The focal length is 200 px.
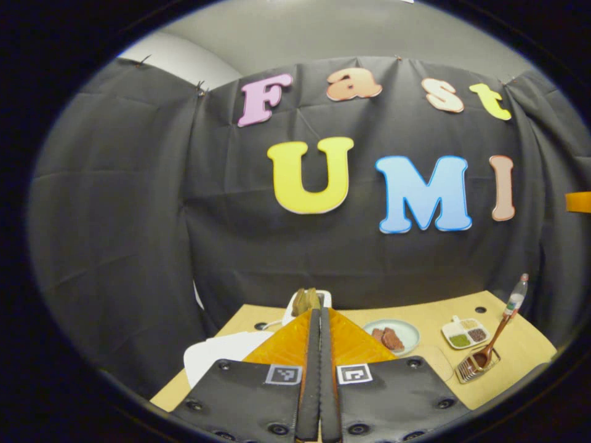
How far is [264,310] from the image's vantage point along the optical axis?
81.2 centimetres

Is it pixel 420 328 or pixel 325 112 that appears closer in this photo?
pixel 420 328

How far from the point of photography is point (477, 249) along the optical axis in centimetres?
52.7

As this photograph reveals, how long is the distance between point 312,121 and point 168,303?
1163mm

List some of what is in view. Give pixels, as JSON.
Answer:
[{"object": "bottle", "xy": [516, 298]}, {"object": "wooden spoon", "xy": [493, 341]}, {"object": "chopstick holder", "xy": [476, 366]}, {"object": "white rice cooker", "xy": [223, 357]}]

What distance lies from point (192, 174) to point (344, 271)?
935 millimetres

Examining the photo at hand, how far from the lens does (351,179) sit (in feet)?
2.245

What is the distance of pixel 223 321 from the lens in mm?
981

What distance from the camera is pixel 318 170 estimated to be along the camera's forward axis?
0.744 meters

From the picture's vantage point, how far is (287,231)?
30.76 inches

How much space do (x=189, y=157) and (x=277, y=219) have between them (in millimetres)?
680

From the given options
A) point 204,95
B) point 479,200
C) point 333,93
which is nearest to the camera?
point 479,200

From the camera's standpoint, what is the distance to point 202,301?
100.6cm

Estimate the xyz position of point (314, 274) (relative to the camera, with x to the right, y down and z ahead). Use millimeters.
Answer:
(74, 248, 775)

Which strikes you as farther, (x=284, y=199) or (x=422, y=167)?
(x=284, y=199)

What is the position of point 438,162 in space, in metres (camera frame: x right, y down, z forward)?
(0.516, -0.251, 0.549)

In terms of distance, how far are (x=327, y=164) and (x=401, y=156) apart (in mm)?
290

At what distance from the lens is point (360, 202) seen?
685 millimetres
